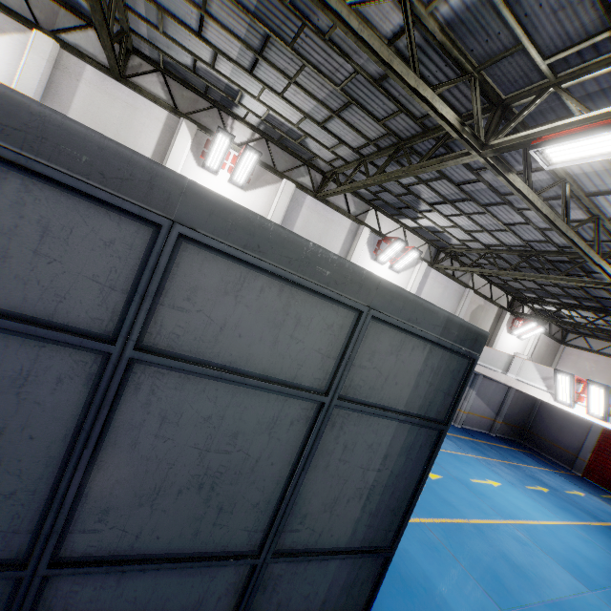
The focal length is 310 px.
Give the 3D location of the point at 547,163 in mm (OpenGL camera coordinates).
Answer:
(4072, 2386, -5141)

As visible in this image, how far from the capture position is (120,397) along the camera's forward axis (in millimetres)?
2432

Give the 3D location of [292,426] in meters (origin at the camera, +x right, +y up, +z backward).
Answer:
(-0.13, -1.24, -3.15)

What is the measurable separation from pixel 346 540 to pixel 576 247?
920 cm

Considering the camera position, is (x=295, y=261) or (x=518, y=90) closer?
(x=295, y=261)

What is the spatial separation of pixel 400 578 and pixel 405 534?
1391mm

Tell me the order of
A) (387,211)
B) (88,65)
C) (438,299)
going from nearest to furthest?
(88,65) → (387,211) → (438,299)

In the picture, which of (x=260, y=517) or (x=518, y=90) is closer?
(x=260, y=517)

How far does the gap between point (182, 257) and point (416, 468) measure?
12.9ft

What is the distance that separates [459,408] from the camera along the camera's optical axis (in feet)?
64.3

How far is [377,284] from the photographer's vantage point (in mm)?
3166

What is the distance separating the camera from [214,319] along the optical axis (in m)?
2.61

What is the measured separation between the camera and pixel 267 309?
2789 millimetres

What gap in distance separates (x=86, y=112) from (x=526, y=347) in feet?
87.3

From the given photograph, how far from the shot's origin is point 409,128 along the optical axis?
317 inches

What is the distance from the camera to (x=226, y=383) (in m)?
2.77

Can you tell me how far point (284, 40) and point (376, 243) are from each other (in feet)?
30.0

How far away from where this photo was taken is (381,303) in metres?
3.23

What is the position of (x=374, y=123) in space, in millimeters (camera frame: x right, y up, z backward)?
(1912, 5023, -8438)

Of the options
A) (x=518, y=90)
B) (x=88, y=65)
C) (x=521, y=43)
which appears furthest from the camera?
(x=88, y=65)

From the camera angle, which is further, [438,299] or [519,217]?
[438,299]

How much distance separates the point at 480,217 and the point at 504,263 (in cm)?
490

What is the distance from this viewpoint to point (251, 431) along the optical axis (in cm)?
297
